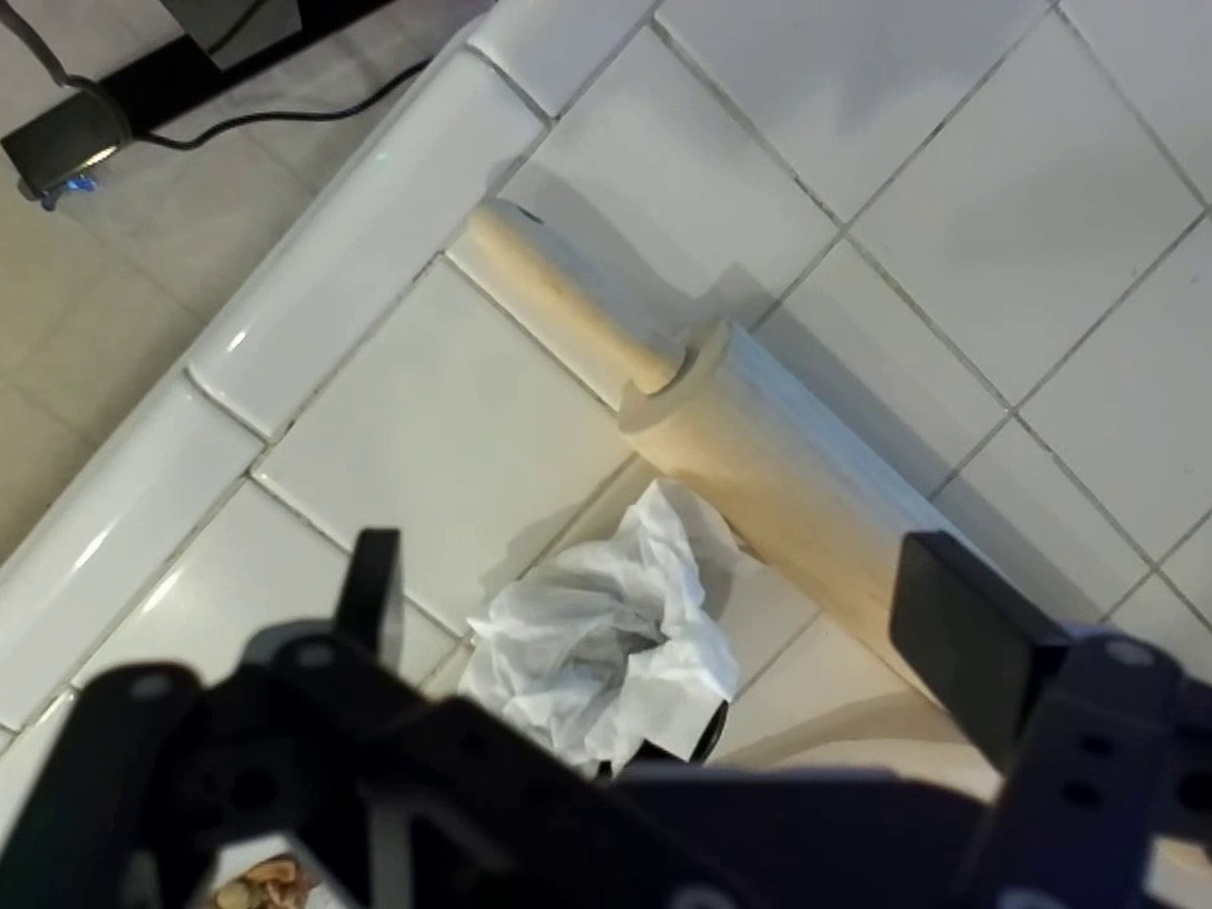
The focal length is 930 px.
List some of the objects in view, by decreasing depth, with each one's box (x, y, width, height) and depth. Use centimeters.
- crumpled white paper towel: [460, 478, 296, 295]; 32.1 cm
- wooden rolling pin: [452, 202, 501, 485]; 31.2 cm

